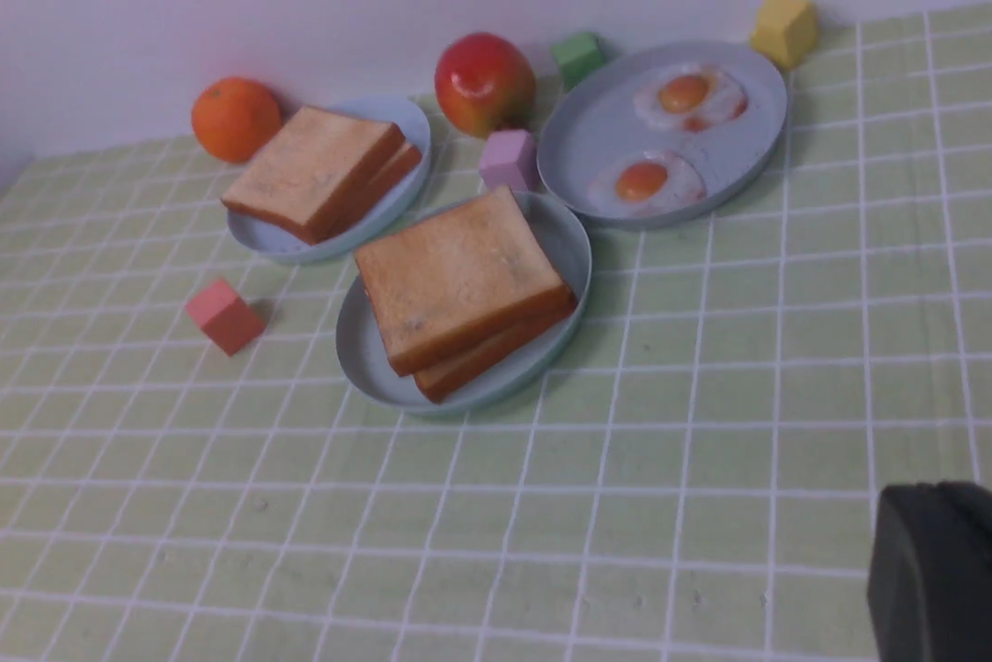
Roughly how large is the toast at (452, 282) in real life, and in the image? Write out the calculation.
True size ≈ 11.4 cm
Endpoints: (375, 315), (539, 245)
Apparent size = √((539 - 375)² + (315 - 245)²) = 178 px
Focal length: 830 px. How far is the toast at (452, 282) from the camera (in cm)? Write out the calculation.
Depth = focal length · true size / apparent size = 830 · 11.4 / 178 = 53.2 cm
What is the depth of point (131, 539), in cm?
55.4
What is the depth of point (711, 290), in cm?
52.4
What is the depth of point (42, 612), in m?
0.539
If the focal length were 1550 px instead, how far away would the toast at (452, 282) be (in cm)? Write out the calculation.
Depth = focal length · true size / apparent size = 1550 · 11.4 / 178 = 99.3 cm
